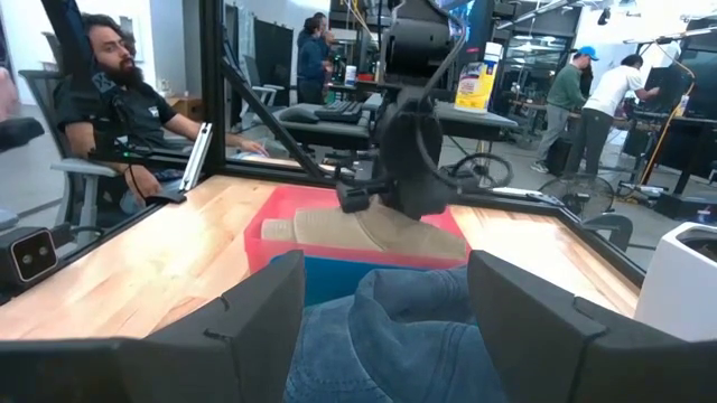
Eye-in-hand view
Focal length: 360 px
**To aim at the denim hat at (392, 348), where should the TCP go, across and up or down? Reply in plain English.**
Slide 1.3 centimeters to the right and 11.4 centimeters down.

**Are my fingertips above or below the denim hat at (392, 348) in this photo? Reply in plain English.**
The fingertips appear above the denim hat at (392, 348) in the photo.

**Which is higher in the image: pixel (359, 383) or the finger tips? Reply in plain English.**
The finger tips are higher in the image.

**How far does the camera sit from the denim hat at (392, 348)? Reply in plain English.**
It's roughly 23.3 centimeters from the lens.

